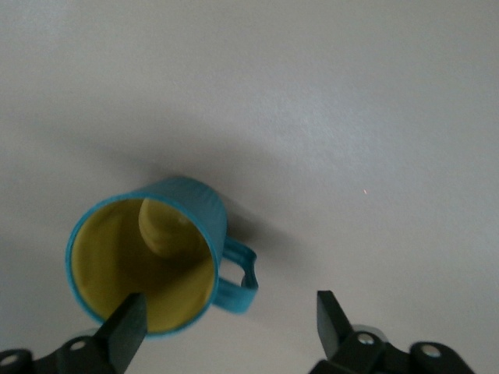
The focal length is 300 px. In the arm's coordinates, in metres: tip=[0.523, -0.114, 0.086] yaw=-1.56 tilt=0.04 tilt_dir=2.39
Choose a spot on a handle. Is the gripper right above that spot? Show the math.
Handle: at (235, 298)
Spot straight below the gripper: (239, 251)
Gap right in the picture ~ -0.001 m
Gap up in the picture ~ -0.017 m
Picture right, in the arm's axes = (cos(yaw), sin(yaw)) = (cos(-1.56), sin(-1.56)) = (0.011, -1.000)
Picture up, in the arm's axes = (-sin(yaw), cos(yaw)) = (1.000, 0.011)
Move = gap right * picture right + gap up * picture up = -0.001 * (0.011, -1.000) + (-0.017) * (1.000, 0.011) = (-0.017, 0.001) m
Goal = tip + move = (0.523, -0.114) + (-0.017, 0.001) = (0.506, -0.113) m
Length of the move = sqrt((-0.017)**2 + 0.001**2) = 0.017 m
Lined up (within 0.02 m)? 0.017 < 0.02, so yes
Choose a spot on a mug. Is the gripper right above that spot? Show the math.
Mug: at (154, 241)
Spot straight below the gripper: (239, 251)
Gap right in the picture ~ -0.070 m
Gap up in the picture ~ 0.005 m
Picture right, in the arm's axes = (cos(yaw), sin(yaw)) = (cos(-1.56), sin(-1.56)) = (0.011, -1.000)
Picture up, in the arm's axes = (-sin(yaw), cos(yaw)) = (1.000, 0.011)
Move = gap right * picture right + gap up * picture up = -0.070 * (0.011, -1.000) + 0.005 * (1.000, 0.011) = (0.004, 0.070) m
Goal = tip + move = (0.523, -0.114) + (0.004, 0.070) = (0.527, -0.044) m
Length of the move = sqrt(0.004**2 + 0.070**2) = 0.070 m
Lined up (within 0.02 m)? 0.070 >= 0.02, so no
